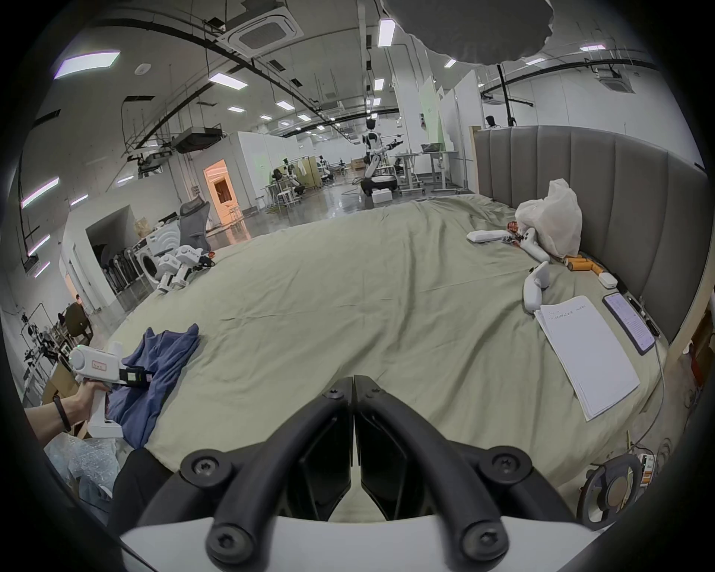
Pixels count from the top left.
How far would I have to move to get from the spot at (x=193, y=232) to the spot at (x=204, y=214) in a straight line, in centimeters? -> roughly 23 cm
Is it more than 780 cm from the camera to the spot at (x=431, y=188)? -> No
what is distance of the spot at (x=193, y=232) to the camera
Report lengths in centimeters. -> 176 cm from the camera.
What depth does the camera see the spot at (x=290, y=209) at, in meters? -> It's 4.82 m away.
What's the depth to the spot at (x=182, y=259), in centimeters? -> Roughly 80 cm from the viewpoint.
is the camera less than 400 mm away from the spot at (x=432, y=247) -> No
